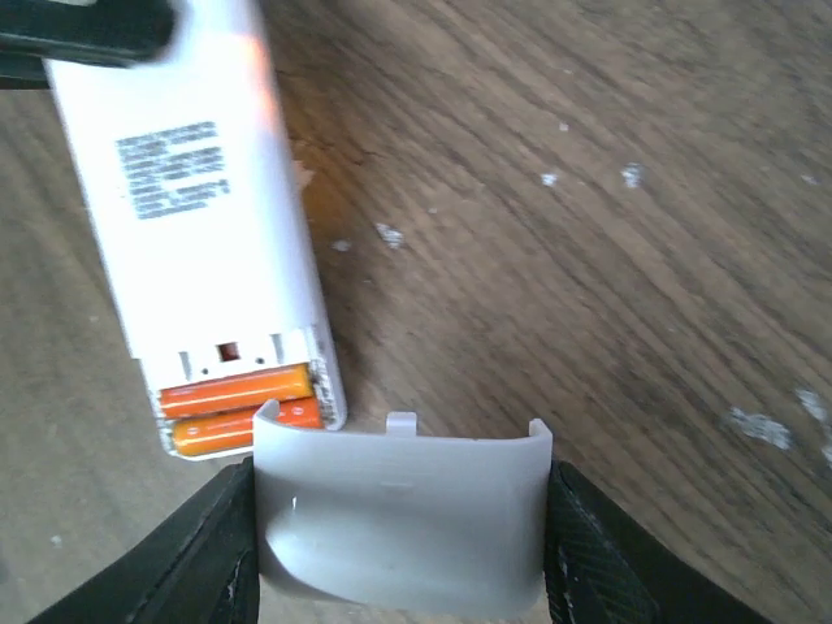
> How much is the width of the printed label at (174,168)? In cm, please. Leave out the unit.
2.6
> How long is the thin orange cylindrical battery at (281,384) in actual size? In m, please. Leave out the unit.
0.042
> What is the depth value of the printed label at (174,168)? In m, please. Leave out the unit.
0.132
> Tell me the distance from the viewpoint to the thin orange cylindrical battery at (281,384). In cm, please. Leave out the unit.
14.1
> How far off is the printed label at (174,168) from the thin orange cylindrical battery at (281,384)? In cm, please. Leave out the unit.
6.4
